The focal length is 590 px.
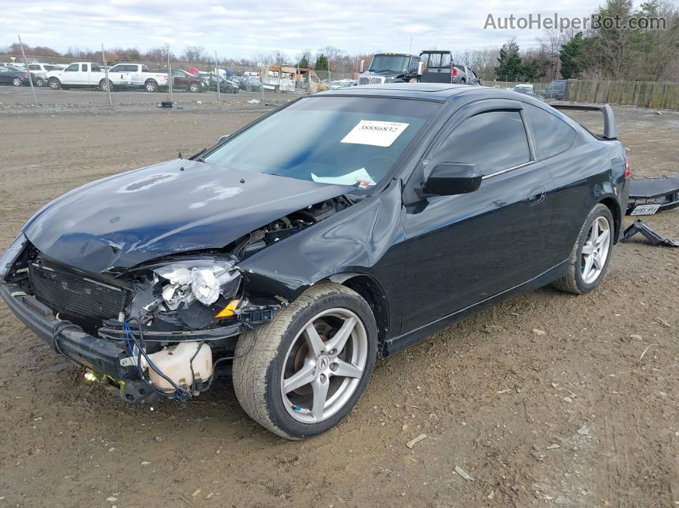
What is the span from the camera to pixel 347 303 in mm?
2989

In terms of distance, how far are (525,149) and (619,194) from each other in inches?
56.7

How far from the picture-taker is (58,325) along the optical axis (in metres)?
2.83

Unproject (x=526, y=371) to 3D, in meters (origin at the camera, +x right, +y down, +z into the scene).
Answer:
(1.21, 0.76, 3.85)

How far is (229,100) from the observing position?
2779 cm

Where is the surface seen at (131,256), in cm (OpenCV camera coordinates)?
(-97, 1, 273)

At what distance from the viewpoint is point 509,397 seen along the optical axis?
11.6 feet

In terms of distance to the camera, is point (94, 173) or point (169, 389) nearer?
point (169, 389)

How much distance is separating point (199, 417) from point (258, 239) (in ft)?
3.53

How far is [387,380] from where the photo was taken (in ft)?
12.1

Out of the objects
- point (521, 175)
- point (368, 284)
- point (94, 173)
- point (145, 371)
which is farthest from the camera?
point (94, 173)

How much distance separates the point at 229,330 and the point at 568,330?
9.42 ft

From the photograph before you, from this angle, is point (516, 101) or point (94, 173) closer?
point (516, 101)

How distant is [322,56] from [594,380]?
54860 mm

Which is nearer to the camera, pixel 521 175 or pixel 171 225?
pixel 171 225

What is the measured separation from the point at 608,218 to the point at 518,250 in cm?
153

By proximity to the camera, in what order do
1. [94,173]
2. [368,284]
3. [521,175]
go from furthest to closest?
[94,173]
[521,175]
[368,284]

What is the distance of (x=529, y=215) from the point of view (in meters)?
4.07

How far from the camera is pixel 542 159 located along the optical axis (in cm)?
432

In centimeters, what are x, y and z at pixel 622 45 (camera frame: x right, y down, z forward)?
(2047, -1507, 4307)

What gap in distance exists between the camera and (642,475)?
287cm

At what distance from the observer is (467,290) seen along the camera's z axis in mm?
3768

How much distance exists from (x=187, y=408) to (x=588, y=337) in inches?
114
